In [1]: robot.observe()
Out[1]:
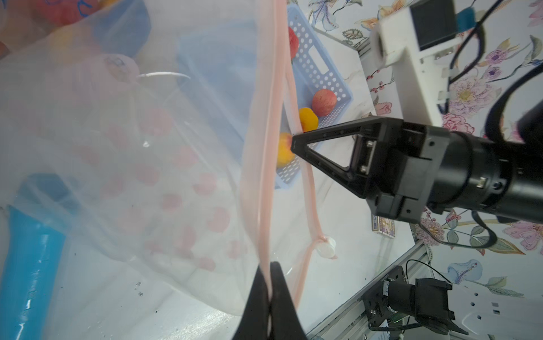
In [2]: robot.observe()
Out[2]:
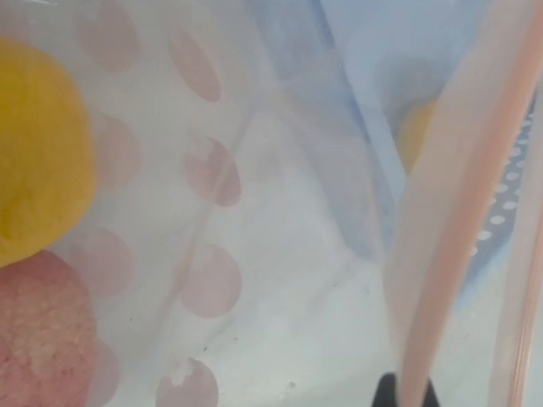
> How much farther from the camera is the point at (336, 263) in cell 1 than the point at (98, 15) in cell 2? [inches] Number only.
8.7
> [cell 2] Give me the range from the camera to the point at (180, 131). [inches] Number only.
8.9
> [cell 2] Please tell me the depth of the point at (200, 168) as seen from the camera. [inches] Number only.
9.1
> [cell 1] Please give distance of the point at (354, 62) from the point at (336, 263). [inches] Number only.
25.5
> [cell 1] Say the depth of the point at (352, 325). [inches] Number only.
16.2
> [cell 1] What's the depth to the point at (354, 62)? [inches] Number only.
27.8
